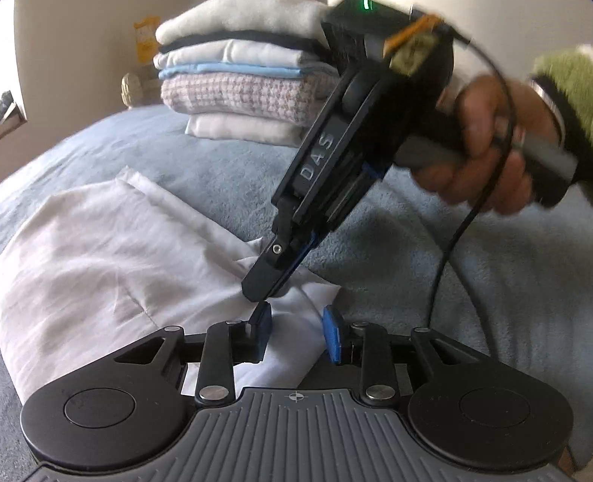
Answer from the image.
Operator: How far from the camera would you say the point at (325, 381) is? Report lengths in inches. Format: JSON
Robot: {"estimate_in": 5}
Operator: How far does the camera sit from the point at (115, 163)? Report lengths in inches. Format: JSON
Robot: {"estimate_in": 14}
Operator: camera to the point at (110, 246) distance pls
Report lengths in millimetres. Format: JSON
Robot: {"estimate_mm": 173}
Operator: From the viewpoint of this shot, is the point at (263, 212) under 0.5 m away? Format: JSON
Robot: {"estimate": true}
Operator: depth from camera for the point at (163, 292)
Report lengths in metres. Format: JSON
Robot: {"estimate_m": 0.16}
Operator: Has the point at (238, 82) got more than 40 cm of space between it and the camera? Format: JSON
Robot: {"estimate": false}
